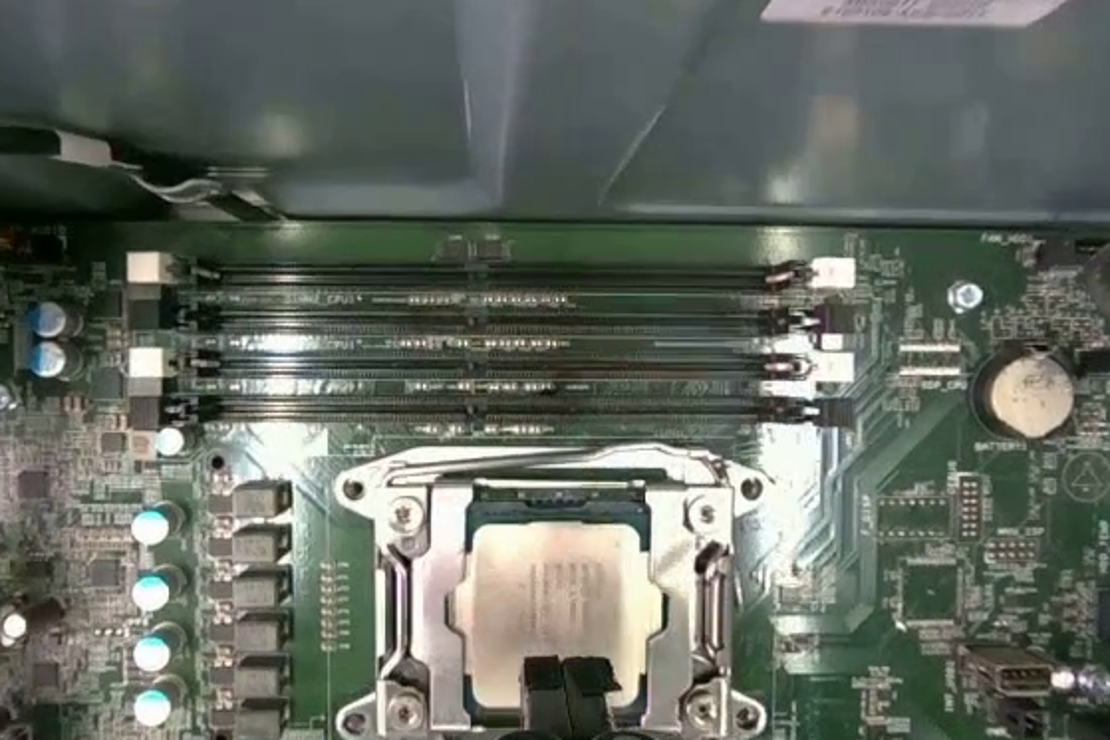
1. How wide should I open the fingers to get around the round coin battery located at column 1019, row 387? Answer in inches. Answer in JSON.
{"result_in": 0.9}
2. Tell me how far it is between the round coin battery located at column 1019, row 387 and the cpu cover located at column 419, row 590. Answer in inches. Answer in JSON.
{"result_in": 5.9}
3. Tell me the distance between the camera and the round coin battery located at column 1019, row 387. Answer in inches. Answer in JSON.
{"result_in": 7.3}
